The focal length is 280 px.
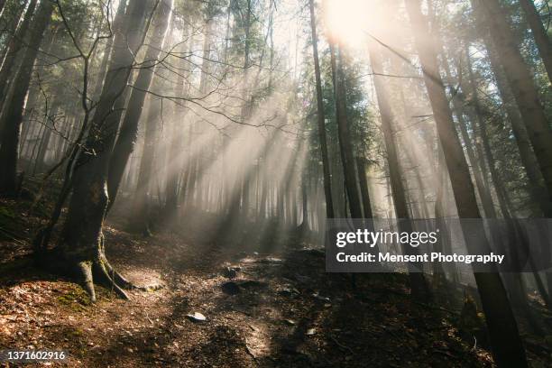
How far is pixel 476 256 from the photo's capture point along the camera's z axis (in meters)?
4.34

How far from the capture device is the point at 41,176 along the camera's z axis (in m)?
15.5

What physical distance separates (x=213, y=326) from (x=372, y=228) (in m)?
6.90

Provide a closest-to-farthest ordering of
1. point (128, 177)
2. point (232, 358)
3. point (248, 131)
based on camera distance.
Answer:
point (232, 358)
point (248, 131)
point (128, 177)

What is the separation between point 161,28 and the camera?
8.48m

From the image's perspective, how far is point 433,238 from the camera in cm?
1209

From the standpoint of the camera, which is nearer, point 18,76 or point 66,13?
point 18,76

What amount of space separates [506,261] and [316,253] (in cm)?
797

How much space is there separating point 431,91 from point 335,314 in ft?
17.2

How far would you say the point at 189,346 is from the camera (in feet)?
14.8

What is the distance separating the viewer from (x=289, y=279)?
356 inches

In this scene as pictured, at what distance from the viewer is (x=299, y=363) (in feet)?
14.9

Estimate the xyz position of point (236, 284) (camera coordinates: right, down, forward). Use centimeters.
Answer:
(-110, 283, 780)

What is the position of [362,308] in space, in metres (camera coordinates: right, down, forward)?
(2.19, 3.15, 7.05)

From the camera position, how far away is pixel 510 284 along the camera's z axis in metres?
12.5

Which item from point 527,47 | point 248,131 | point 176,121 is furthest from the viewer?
point 248,131

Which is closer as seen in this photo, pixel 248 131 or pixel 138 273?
pixel 138 273

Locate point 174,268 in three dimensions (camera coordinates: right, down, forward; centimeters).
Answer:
(-324, 269, 886)

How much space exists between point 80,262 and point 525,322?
52.7 feet

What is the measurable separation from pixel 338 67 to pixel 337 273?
27.7 feet

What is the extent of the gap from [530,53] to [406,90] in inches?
233

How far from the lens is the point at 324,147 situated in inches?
424

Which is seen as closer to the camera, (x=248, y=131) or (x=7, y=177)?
(x=7, y=177)
